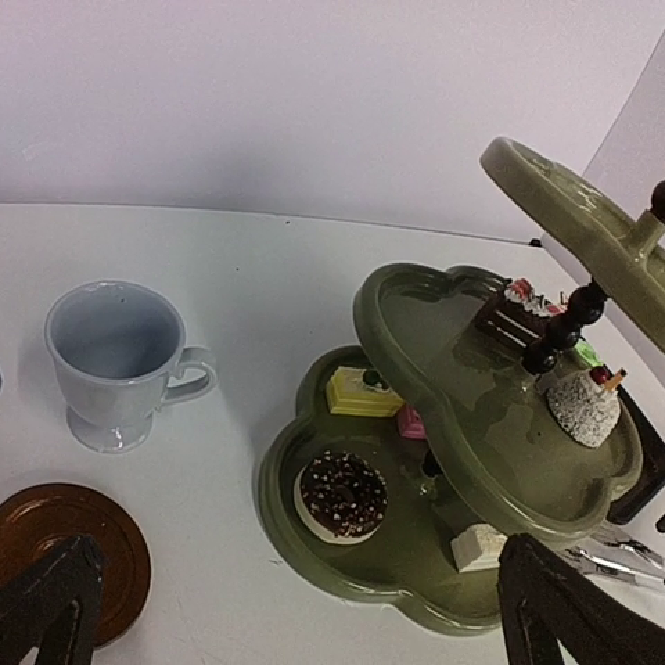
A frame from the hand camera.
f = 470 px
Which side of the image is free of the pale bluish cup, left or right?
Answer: right
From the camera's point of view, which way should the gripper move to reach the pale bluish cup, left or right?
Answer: left
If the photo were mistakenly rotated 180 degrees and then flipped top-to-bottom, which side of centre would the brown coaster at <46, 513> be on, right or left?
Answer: right
